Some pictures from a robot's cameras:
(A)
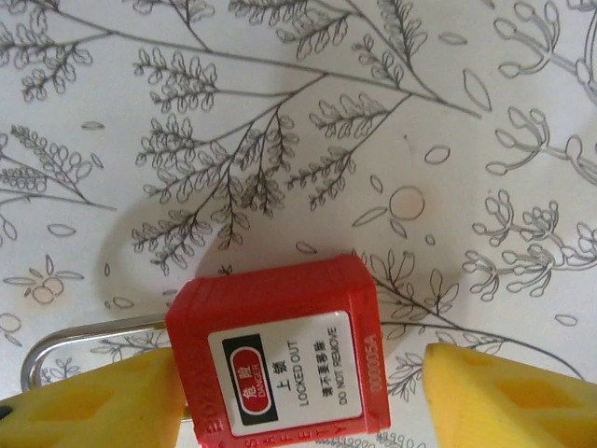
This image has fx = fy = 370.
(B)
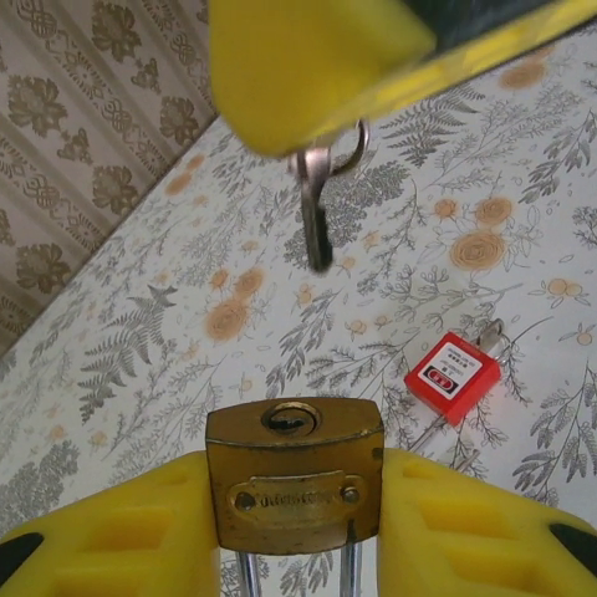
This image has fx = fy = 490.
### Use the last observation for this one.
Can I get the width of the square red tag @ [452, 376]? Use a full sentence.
To grasp the square red tag @ [452, 376], the gripper must open about 46 mm.

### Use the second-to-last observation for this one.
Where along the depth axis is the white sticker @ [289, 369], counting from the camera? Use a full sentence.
The white sticker @ [289, 369] has a depth from the camera of 80 mm.

